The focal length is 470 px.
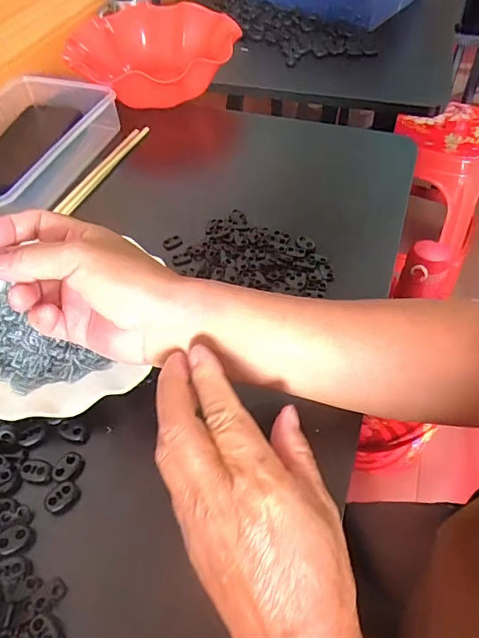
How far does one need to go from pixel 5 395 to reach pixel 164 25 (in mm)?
608

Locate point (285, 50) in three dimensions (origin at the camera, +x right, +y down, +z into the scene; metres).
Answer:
(0.072, -0.423, 0.738)

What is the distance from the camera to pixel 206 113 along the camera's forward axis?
63.6cm

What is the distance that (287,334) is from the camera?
0.278 m

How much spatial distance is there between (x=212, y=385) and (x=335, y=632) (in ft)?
0.396

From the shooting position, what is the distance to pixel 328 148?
0.633 metres

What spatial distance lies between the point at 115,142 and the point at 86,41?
206mm

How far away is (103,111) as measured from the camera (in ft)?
1.953

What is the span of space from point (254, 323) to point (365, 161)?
455mm

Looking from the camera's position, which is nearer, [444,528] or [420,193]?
[444,528]

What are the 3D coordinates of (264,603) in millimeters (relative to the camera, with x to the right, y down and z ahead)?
(11, 125, 209)

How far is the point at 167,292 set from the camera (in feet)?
0.840

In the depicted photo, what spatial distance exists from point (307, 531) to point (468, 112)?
126.7 centimetres

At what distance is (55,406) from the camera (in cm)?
33.6

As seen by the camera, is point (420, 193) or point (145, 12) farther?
point (420, 193)

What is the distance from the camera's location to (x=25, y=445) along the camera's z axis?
336mm

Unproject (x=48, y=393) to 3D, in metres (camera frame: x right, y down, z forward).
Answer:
(-0.142, 0.055, 0.351)

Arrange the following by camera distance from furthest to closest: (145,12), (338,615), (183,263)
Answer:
(145,12) → (183,263) → (338,615)

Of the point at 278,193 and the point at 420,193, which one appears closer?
the point at 278,193

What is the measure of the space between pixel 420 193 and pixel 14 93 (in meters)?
1.247

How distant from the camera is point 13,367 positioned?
0.364 meters

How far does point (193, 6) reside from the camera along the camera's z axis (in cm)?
69.4

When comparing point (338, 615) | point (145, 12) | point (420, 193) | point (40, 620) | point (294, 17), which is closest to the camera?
point (338, 615)
